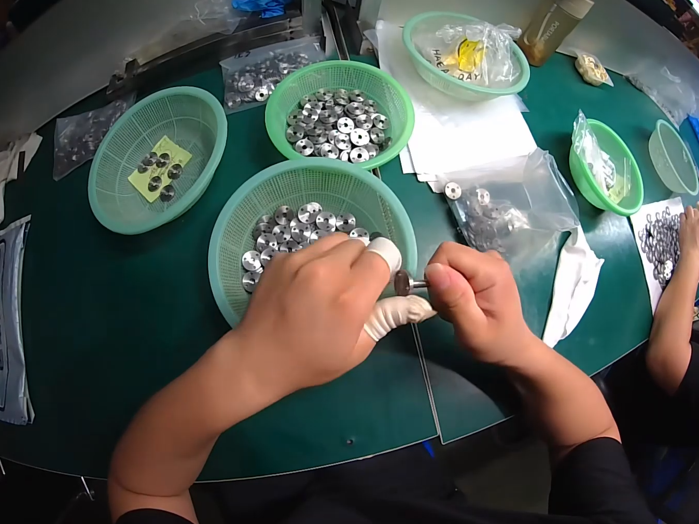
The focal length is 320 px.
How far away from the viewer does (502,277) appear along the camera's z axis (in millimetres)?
213

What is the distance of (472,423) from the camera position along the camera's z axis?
314 mm

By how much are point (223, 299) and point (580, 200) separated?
511 millimetres

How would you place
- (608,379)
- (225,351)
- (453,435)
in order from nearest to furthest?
(225,351), (453,435), (608,379)

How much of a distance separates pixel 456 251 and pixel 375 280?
2.93 inches

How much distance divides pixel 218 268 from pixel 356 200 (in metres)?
0.158

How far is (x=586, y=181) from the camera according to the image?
1.144 ft

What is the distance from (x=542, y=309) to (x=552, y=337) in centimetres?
4.0

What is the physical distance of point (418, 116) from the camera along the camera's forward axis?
38.9 centimetres

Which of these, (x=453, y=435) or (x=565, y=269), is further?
(x=565, y=269)

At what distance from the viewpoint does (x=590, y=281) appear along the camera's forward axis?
353 mm

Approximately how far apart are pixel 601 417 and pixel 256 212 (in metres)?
0.446

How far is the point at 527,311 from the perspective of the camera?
34.8cm

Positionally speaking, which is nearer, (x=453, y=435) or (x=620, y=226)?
(x=453, y=435)

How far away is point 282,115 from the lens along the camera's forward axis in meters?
0.344

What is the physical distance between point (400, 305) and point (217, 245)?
179 millimetres

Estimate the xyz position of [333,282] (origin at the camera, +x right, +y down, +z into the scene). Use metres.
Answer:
(-0.009, 0.012, 0.179)

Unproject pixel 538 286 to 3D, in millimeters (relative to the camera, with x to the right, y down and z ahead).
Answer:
(242, 31, 357)

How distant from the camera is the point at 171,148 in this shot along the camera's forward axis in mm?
357

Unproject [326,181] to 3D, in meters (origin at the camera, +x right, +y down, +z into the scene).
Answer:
(-0.024, -0.084, 0.324)

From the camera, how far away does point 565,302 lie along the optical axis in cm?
35.1

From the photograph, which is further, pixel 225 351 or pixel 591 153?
pixel 591 153

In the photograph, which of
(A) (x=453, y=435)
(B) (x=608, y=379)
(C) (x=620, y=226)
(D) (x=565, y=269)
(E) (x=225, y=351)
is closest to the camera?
(E) (x=225, y=351)
